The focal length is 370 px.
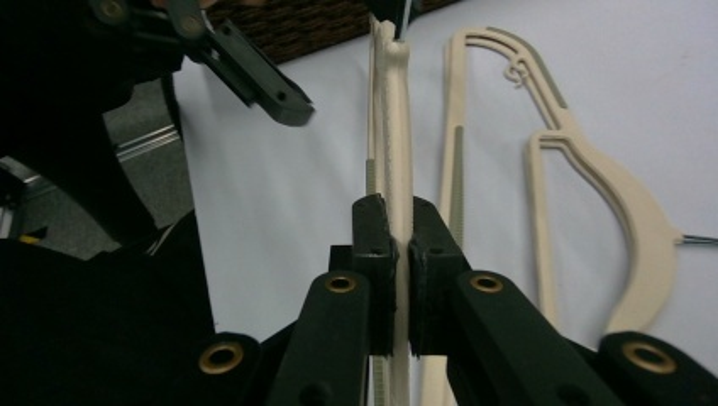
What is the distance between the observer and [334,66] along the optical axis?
0.350m

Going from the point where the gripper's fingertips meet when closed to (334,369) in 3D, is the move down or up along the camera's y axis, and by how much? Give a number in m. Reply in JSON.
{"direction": "down", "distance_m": 0.017}

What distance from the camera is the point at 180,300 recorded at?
12.90 inches

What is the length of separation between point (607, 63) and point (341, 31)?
23.2 centimetres

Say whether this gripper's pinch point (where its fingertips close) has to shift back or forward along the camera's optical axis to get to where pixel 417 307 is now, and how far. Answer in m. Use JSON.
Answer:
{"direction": "back", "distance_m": 0.031}

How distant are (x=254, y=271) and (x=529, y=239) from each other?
0.571 ft

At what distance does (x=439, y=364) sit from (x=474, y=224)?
0.090 meters

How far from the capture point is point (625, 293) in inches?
7.73

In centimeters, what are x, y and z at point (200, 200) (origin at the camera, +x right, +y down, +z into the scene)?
(-12.1, -0.2, 28.2)

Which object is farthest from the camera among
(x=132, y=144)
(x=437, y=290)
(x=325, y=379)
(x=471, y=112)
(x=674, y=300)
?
(x=132, y=144)

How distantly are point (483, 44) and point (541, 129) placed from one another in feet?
0.364

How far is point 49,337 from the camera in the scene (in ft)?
0.815

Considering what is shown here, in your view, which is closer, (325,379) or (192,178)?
(325,379)

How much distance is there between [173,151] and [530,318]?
1.569 meters

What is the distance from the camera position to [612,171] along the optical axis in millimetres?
240

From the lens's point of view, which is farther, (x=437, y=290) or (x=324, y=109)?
(x=324, y=109)

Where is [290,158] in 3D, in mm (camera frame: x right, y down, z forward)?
(-54, -35, 292)

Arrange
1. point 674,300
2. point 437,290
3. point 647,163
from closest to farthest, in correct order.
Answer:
point 437,290 < point 674,300 < point 647,163

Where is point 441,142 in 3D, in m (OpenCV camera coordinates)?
(0.063, -0.045, 0.278)

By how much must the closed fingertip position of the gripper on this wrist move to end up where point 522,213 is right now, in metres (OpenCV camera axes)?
(0.096, 0.001, 0.122)

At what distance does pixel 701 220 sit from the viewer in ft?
0.702

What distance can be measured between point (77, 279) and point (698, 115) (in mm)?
488

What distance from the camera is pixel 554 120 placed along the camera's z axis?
0.272 meters

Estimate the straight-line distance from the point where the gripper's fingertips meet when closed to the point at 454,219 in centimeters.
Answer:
13.5

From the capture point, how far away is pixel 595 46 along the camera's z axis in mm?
313

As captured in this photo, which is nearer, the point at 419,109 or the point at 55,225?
the point at 419,109

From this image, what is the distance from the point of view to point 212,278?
0.242 meters
